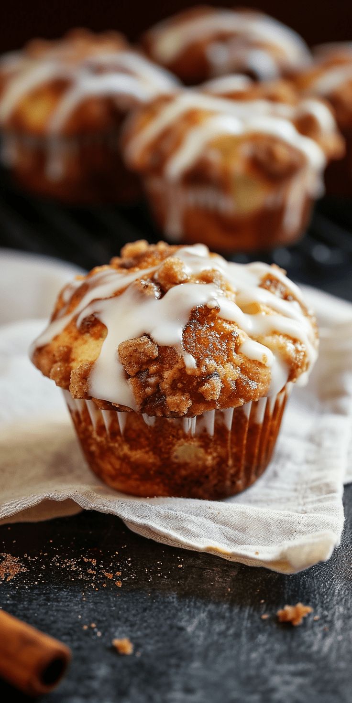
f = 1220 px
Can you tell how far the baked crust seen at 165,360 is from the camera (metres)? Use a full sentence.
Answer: From the lens, the baked crust seen at 165,360 is about 0.349 metres away.
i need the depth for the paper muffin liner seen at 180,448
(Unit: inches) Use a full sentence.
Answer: In camera coordinates, the paper muffin liner seen at 180,448 has a depth of 14.3 inches.
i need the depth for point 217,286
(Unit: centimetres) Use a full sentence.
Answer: The z-distance from the camera to point 217,286 is 36.3 centimetres.
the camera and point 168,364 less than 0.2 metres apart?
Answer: no
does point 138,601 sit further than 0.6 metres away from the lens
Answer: no
